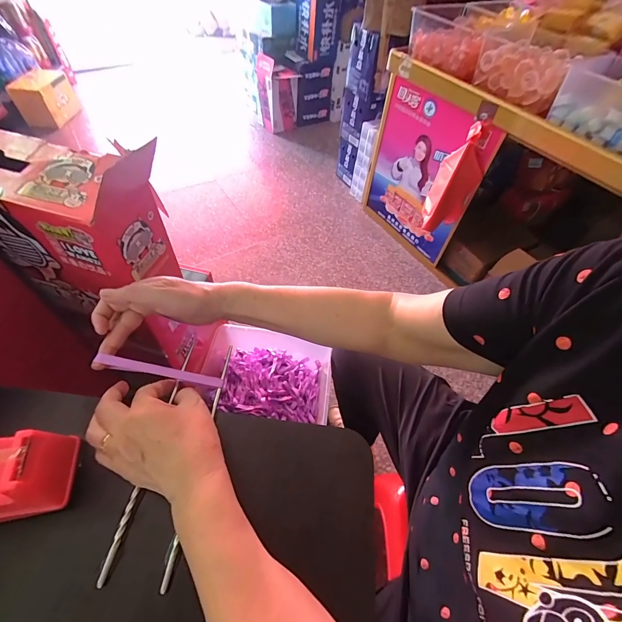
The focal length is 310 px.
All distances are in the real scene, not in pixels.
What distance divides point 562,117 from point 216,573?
4.609 feet

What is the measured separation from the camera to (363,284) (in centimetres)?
155.6

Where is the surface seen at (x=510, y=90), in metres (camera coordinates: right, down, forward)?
(0.690, -0.760, 1.085)

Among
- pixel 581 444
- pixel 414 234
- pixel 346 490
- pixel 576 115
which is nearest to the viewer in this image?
pixel 581 444

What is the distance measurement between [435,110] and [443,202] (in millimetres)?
396

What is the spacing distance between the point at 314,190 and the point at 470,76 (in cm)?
107.2

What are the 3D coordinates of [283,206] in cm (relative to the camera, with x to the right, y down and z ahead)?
(-16.9, -63.4, 191.3)

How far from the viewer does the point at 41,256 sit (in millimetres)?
418

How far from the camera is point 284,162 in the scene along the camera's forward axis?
2.312 meters

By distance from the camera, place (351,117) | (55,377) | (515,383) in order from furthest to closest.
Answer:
1. (351,117)
2. (55,377)
3. (515,383)

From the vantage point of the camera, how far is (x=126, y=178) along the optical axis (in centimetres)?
36.9

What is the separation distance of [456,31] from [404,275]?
105.9 centimetres

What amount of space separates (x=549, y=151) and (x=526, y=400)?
1.126 meters

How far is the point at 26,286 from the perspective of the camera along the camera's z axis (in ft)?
1.533

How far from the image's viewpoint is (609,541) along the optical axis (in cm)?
18.4

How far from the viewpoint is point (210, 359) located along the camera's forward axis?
2.784 ft

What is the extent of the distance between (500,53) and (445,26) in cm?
38.2

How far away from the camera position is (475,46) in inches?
46.59

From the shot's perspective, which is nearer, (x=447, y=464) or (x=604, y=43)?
(x=447, y=464)

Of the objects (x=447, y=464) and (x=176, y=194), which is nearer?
(x=447, y=464)

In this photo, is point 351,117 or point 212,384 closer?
point 212,384

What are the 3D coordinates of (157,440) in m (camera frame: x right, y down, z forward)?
(-0.128, 0.109, 0.263)

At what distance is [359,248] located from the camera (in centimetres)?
171.1
